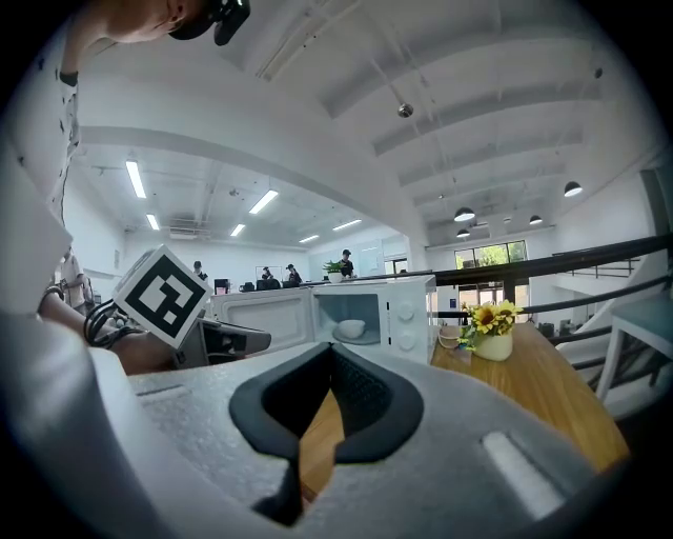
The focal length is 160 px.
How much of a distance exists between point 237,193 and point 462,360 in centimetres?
383.2

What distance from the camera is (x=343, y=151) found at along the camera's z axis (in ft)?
7.384

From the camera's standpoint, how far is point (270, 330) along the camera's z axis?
20.08 inches

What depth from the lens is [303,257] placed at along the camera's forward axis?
6.116m

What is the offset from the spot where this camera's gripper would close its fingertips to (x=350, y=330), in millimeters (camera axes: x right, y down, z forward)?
(68, 193, 454)

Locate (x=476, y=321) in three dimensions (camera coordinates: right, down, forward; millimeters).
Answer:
(412, 168, 353)

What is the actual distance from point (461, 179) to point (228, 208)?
6.843m

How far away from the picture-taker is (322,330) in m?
0.650

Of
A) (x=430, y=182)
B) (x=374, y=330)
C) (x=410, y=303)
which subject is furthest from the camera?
(x=430, y=182)

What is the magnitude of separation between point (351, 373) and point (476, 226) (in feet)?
23.669

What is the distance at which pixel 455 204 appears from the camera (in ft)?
15.092

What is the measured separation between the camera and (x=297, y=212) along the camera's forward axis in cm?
491.3

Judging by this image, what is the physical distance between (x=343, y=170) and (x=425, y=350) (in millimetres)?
2474

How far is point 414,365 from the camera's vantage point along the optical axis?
0.071 metres

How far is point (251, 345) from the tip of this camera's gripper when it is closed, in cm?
9.4

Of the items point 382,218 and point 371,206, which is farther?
point 382,218

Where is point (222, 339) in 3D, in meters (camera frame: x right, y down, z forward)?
(-0.111, 0.075, 0.130)

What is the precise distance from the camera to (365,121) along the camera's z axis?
2.304 metres

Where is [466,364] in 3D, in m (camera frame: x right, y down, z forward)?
(0.373, 0.286, 0.326)

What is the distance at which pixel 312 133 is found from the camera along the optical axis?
69.36 inches

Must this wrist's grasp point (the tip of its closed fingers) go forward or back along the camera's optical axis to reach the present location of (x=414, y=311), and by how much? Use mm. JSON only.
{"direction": "forward", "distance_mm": 245}

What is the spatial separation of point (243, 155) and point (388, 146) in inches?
119.19

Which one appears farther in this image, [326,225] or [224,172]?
[326,225]

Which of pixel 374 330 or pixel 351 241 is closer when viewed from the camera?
pixel 374 330

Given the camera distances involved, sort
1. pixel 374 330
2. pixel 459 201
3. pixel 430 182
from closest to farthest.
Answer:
pixel 374 330 → pixel 430 182 → pixel 459 201

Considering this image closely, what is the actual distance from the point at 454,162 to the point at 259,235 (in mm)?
6460

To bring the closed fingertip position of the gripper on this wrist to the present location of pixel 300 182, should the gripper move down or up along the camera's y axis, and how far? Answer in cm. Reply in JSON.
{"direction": "up", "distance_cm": 102.0}
